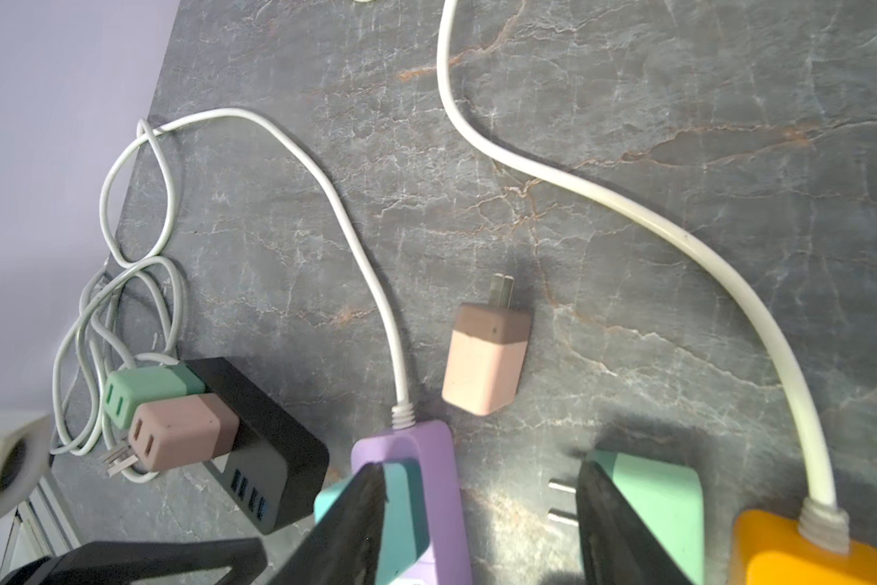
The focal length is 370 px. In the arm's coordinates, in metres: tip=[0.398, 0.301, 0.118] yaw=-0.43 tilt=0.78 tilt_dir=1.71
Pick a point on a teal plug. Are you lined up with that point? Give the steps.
Teal plug: pixel (404, 504)
Spot straight below the gripper: (573, 412)
Error right in the image ≈ -0.069 m
Error up in the image ≈ -0.037 m
Image right, in the arm's axes = (cos(yaw), sin(yaw)) = (cos(-0.43), sin(-0.43)) = (0.909, -0.417)
Image up, in the arm's axes = (-sin(yaw), cos(yaw)) = (0.417, 0.909)
Move = error right × image right + error up × image up = -0.069 × (0.909, -0.417) + (-0.037) × (0.417, 0.909) = (-0.078, -0.005) m
New position = tip + move = (0.398, 0.301) + (-0.078, -0.005) = (0.320, 0.296) m
Distance to move = √((-0.078)² + (-0.005)²) = 0.078 m
Lined up (within 0.02 m)? 0.078 ≥ 0.02, so no
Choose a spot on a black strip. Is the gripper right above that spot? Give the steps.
Black strip: pixel (264, 441)
Spot straight below the gripper: (573, 412)
Error right in the image ≈ -0.196 m
Error up in the image ≈ -0.027 m
Image right, in the arm's axes = (cos(yaw), sin(yaw)) = (cos(-0.43), sin(-0.43)) = (0.909, -0.417)
Image up, in the arm's axes = (-sin(yaw), cos(yaw)) = (0.417, 0.909)
Move = error right × image right + error up × image up = -0.196 × (0.909, -0.417) + (-0.027) × (0.417, 0.909) = (-0.189, 0.057) m
New position = tip + move = (0.398, 0.301) + (-0.189, 0.057) = (0.209, 0.358) m
Distance to move = √((-0.189)² + 0.057²) = 0.197 m
Lined up (within 0.02 m)? 0.197 ≥ 0.02, so no
